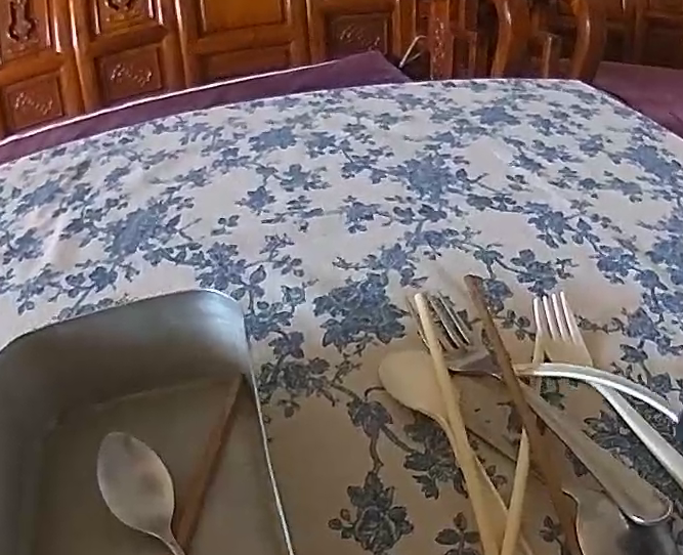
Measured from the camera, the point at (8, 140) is 119.1 centimetres away.
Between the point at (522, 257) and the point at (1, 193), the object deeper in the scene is the point at (1, 193).
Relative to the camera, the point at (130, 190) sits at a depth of 53.8 centimetres.
